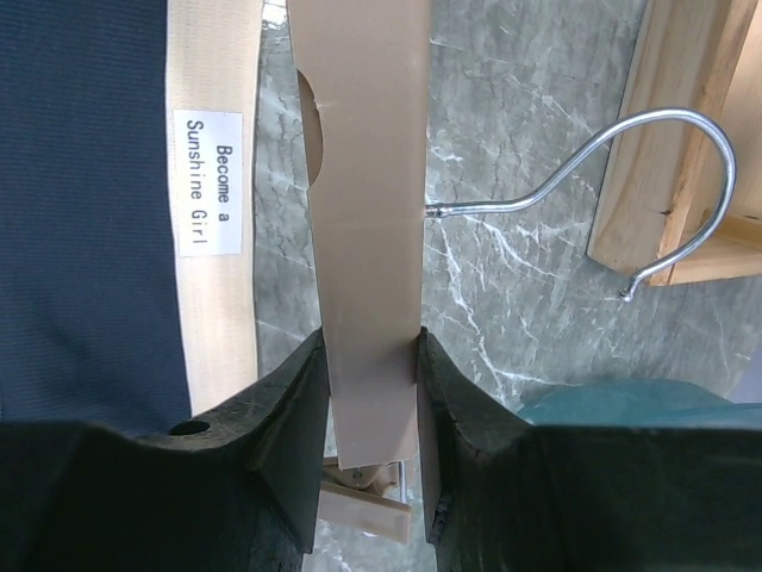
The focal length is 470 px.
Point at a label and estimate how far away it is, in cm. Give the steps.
Position in the image: (207, 201)
Edges: (207, 111), (207, 255)
Size in the image = 255 - 111 = 144 px
Actual size ≈ 6.4 cm
Depth = focal length × actual size / size in the image = 470 × 6.4 / 144 = 20.9 cm
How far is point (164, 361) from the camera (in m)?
0.231
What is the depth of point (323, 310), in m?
0.123
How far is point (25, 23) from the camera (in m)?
0.166
